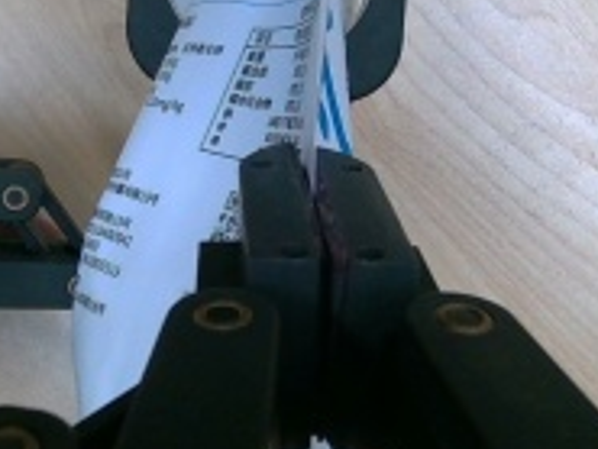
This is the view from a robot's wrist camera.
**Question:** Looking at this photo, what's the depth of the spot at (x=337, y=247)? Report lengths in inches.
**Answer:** 3 inches

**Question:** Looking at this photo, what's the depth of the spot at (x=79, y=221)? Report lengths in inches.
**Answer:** 10 inches

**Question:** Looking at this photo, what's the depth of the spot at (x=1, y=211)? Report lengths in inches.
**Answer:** 5 inches

